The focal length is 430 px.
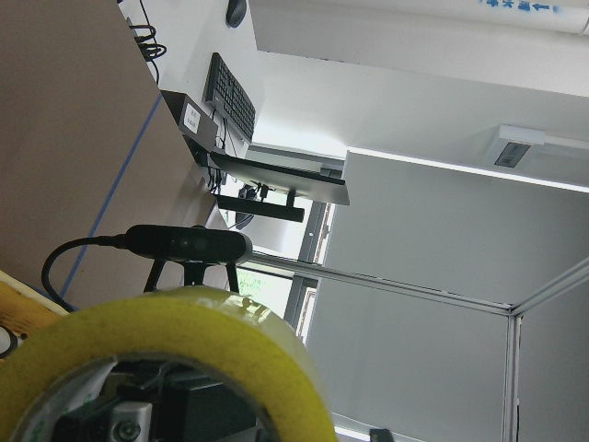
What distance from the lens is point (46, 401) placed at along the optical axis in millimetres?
151

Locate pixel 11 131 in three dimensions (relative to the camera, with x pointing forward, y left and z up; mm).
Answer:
(478, 318, 103)

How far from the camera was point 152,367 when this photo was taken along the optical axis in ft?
0.634

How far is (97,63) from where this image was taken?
594mm

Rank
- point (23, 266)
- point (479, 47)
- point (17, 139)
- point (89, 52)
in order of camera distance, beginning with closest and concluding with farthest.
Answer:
point (17, 139), point (23, 266), point (89, 52), point (479, 47)

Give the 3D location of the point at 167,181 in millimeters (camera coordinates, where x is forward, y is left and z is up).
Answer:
(871, 258, 84)

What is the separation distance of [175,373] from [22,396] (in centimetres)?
6.3

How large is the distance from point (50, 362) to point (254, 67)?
1564 millimetres

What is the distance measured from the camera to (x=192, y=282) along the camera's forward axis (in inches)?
12.44

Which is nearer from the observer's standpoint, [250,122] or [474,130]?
[250,122]

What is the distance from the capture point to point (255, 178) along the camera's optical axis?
1.096 meters

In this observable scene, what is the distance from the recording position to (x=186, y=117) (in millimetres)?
973

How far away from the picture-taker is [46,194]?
0.550m

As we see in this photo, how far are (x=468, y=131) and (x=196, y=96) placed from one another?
189.5 cm

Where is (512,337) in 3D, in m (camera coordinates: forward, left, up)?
(1.312, -0.670, -0.353)

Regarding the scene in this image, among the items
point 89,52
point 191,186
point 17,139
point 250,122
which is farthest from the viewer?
point 250,122

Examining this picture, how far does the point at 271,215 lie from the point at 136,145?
1.803ft

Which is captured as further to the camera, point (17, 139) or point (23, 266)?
point (23, 266)

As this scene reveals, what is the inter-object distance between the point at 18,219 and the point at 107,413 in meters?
0.443

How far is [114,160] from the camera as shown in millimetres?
679

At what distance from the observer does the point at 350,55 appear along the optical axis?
2.251 meters

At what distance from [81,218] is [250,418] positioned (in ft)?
1.698

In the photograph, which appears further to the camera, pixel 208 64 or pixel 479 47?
pixel 479 47
